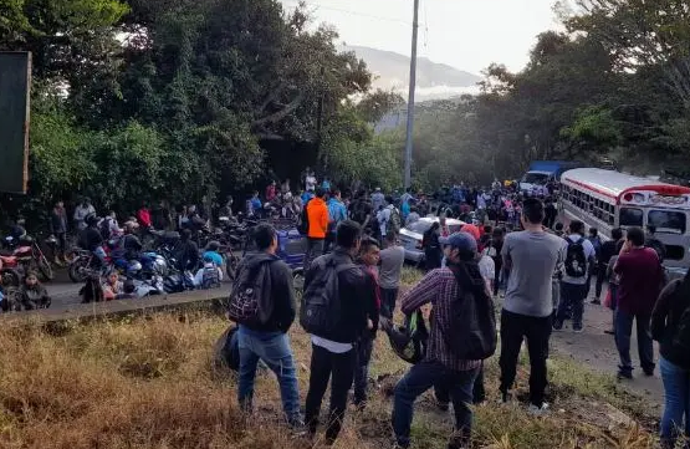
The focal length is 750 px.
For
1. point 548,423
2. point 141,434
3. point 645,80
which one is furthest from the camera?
point 645,80

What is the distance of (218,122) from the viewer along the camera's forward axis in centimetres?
2234

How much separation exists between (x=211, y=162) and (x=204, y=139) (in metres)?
0.72

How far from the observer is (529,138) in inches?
1621

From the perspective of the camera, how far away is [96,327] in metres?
7.42

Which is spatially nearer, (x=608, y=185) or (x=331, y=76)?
(x=608, y=185)

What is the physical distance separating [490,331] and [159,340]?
11.9ft

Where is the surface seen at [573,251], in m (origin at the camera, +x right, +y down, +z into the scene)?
(3.21, 0.38, 10.41)

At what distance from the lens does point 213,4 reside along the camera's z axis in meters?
23.3

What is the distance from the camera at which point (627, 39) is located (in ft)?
83.5

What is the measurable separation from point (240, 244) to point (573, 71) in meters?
19.1

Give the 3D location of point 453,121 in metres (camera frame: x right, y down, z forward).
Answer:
(6.27, -5.98, 43.16)

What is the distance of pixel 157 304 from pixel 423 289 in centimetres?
474

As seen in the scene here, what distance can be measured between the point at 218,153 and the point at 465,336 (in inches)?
726

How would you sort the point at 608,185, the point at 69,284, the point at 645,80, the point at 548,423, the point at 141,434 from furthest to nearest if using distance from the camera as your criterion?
the point at 645,80 → the point at 608,185 → the point at 69,284 → the point at 548,423 → the point at 141,434

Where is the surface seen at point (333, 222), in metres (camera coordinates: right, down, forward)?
(-0.21, -0.05, 14.10)

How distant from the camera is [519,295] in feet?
19.9

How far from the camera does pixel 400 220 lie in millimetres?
22525

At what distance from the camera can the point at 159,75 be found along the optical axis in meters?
22.3

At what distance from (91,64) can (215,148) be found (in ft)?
13.4

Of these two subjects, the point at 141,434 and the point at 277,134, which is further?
the point at 277,134

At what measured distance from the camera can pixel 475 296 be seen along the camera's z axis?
4589 millimetres
